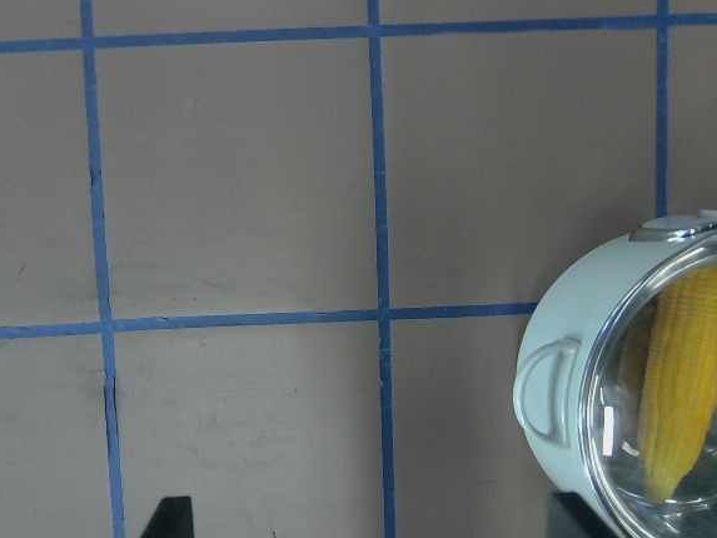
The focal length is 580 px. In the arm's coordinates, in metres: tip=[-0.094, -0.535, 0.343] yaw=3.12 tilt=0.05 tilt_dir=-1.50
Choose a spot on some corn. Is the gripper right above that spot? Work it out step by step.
Corn: pixel (680, 388)
Going straight down, the gripper lands at: (336, 342)
Error right in the image ≈ 0.250 m
Error up in the image ≈ -0.025 m
Image right, in the arm's axes = (cos(yaw), sin(yaw)) = (cos(3.12), sin(3.12)) = (-1.000, 0.022)
Image up, in the arm's axes = (-sin(yaw), cos(yaw)) = (-0.022, -1.000)
Move = error right * image right + error up * image up = 0.250 * (-1.000, 0.022) + (-0.025) * (-0.022, -1.000) = (-0.249, 0.030) m
Goal = tip + move = (-0.094, -0.535) + (-0.249, 0.030) = (-0.343, -0.505) m
Length of the move = sqrt((-0.249)^2 + 0.030^2) = 0.251 m
Lined up (within 0.02 m)? 0.251 >= 0.02, so no
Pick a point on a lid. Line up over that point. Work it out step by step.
Lid: pixel (646, 422)
Going straight down, the gripper lands at: (336, 342)
Error right in the image ≈ 0.236 m
Error up in the image ≈ -0.055 m
Image right, in the arm's axes = (cos(yaw), sin(yaw)) = (cos(3.12), sin(3.12)) = (-1.000, 0.022)
Image up, in the arm's axes = (-sin(yaw), cos(yaw)) = (-0.022, -1.000)
Move = error right * image right + error up * image up = 0.236 * (-1.000, 0.022) + (-0.055) * (-0.022, -1.000) = (-0.235, 0.060) m
Goal = tip + move = (-0.094, -0.535) + (-0.235, 0.060) = (-0.329, -0.475) m
Length of the move = sqrt((-0.235)^2 + 0.060^2) = 0.243 m
Lined up before the move (within 0.02 m)? 0.243 >= 0.02, so no
